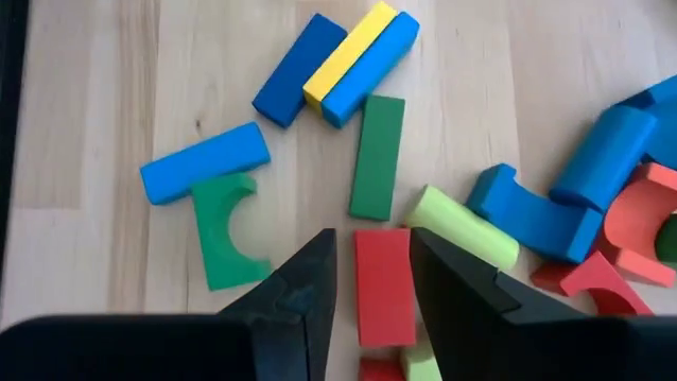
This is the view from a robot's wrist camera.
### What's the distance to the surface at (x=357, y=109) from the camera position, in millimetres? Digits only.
220

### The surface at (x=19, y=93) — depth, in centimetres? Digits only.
22.7

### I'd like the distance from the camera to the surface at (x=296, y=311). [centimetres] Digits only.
5.9

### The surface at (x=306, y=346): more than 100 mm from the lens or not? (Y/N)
N

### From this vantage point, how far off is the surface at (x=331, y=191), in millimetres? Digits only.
216

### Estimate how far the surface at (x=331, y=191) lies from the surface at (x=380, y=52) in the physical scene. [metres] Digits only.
0.088

